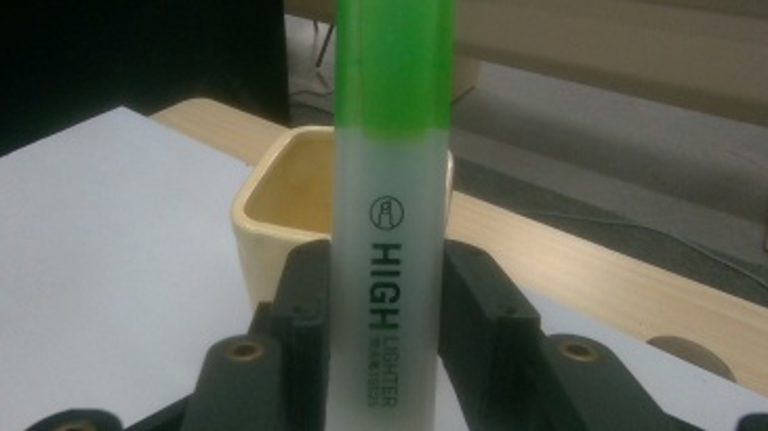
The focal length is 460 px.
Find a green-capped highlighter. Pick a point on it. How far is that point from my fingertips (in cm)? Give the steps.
Where the fingertips would meet: pixel (378, 272), depth ≈ 11.2 cm
Green-capped highlighter: pixel (394, 26), depth ≈ 8.2 cm
Ahead = object depth − fingertip depth = 8.2 − 11.2 = -3.0 cm
Right of the fingertips ≈ 0.1 cm
Down from the fingertips ≈ -4.6 cm
Straight-line distance = √(ahead² + right² + down²) = √((-3.0)² + 0.1² + (-4.6)²) = 5.5 cm
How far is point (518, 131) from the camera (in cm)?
183.7
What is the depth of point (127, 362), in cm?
25.9
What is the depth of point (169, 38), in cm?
106.1
